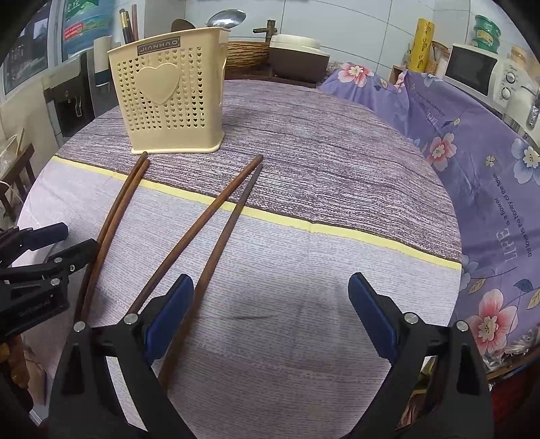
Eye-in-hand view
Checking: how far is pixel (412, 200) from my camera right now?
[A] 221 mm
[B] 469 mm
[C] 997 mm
A
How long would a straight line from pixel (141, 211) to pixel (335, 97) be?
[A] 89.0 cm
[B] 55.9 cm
B
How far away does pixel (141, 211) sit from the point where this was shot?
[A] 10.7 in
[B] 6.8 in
B
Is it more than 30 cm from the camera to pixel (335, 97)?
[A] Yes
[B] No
A
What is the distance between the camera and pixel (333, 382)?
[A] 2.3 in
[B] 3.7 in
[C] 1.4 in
B
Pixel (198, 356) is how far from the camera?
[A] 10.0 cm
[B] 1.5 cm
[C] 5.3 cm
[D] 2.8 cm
A
